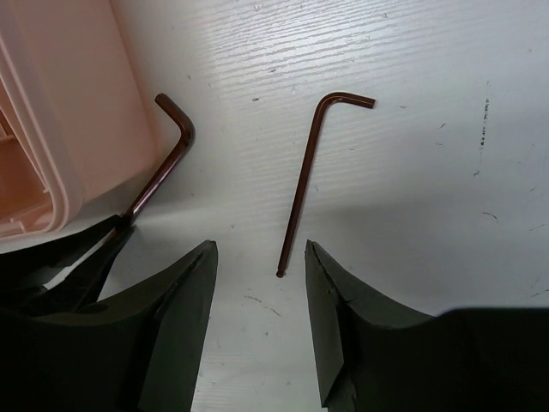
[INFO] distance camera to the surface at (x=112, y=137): 21.1cm
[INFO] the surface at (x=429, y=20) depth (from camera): 18.8cm
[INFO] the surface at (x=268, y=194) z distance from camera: 25.1cm
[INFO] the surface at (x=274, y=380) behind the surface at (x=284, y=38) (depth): 10.2cm
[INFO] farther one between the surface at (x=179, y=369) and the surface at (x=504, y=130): the surface at (x=504, y=130)
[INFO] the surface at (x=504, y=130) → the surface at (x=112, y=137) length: 23.9cm
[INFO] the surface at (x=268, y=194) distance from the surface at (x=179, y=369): 16.9cm
